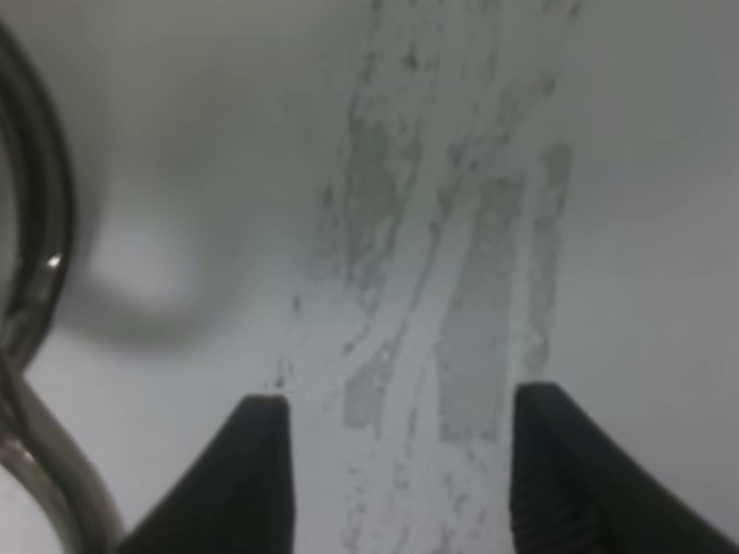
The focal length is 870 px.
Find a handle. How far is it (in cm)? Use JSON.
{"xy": [51, 452], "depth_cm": 16.0}
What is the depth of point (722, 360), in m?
0.19
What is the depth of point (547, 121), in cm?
17.1
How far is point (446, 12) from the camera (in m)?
0.16
